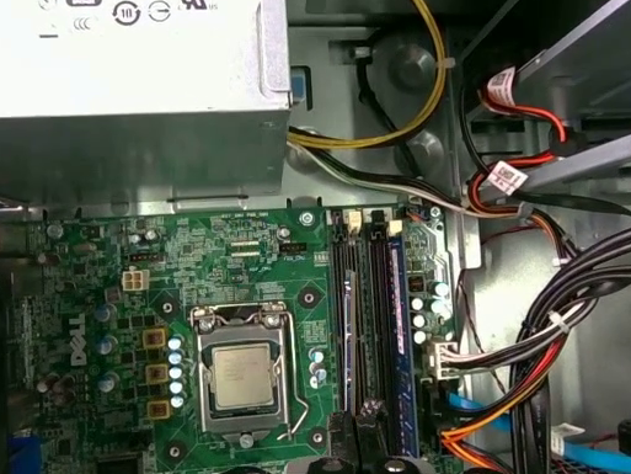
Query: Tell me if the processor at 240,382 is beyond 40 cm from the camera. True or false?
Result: false
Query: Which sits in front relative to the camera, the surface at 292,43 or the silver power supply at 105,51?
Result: the silver power supply at 105,51
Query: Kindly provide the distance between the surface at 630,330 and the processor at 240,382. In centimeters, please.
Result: approx. 24.3 cm
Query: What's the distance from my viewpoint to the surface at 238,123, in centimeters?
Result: approx. 13.7 cm
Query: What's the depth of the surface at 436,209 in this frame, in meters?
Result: approx. 0.273 m
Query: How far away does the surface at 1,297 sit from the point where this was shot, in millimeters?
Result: approx. 201 mm
